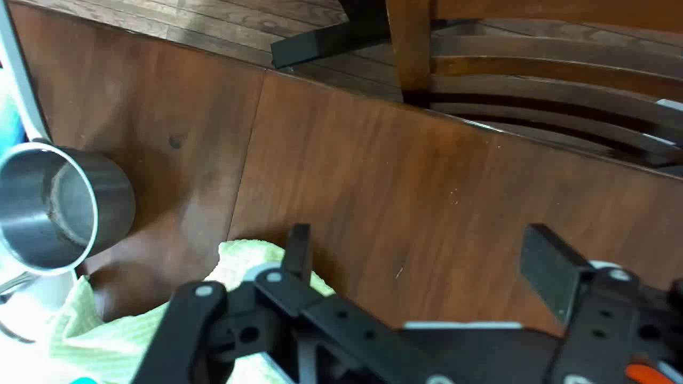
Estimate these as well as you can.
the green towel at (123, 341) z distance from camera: 49.1 cm
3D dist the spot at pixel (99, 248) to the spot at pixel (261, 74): 28.3 cm
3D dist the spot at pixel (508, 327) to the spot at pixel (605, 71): 37.4 cm
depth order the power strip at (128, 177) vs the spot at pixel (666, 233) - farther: no power strip in view
